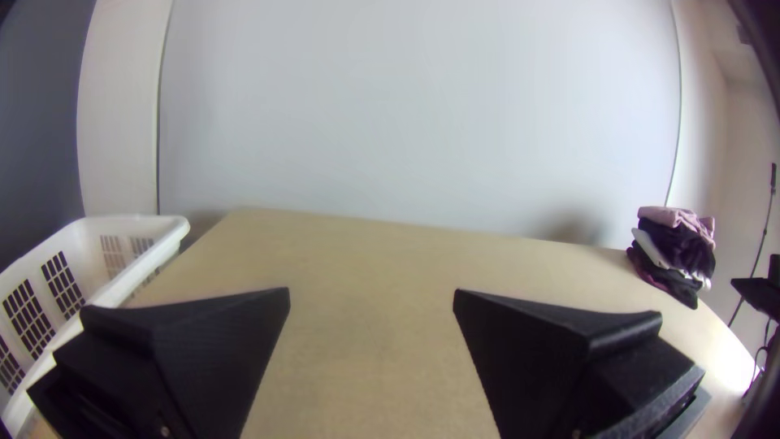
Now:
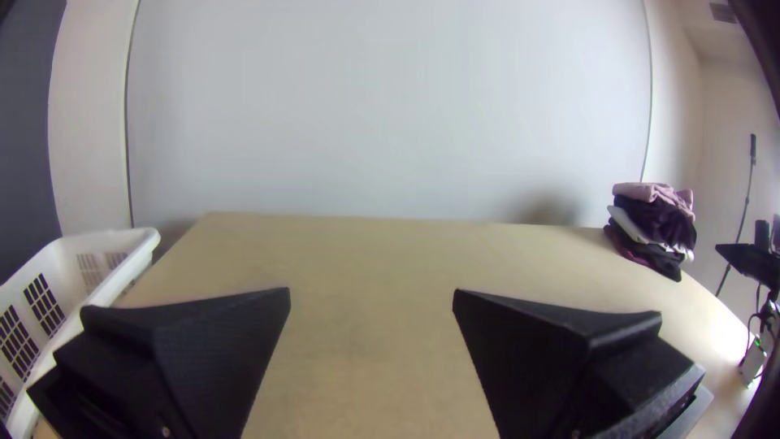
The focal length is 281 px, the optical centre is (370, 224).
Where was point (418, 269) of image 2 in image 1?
[444, 278]
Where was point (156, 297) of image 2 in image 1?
[182, 287]
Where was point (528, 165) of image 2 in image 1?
[556, 182]
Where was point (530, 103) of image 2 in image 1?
[561, 120]
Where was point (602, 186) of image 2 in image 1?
[626, 209]
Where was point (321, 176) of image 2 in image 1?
[352, 178]
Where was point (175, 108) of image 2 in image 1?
[209, 100]
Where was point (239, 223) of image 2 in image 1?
[268, 219]
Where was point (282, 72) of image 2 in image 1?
[319, 73]
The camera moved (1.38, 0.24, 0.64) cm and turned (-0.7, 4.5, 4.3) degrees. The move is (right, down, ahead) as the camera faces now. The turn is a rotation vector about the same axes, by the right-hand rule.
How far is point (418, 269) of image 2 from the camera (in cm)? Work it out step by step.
Same point in image 1: (444, 278)
Lens distortion: small
Without the rotation = (444, 278) rotated by (0.7, -4.5, -4.3) degrees = (424, 269)
Parallax in x = 424 - 418 = 6 px, too small to triangulate
Estimated depth ~ 40.0 cm
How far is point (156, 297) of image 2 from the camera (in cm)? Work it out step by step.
Same point in image 1: (182, 287)
Lens distortion: too large to triangulate
Estimated depth ~ 26.4 cm
